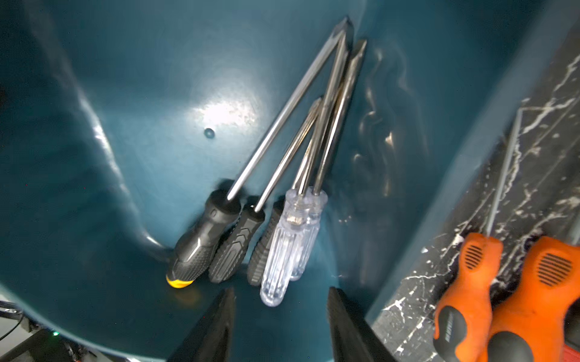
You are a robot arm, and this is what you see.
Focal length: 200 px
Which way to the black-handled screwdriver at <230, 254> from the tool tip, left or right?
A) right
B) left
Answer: B
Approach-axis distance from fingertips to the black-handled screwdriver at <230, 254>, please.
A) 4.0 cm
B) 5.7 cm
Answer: A
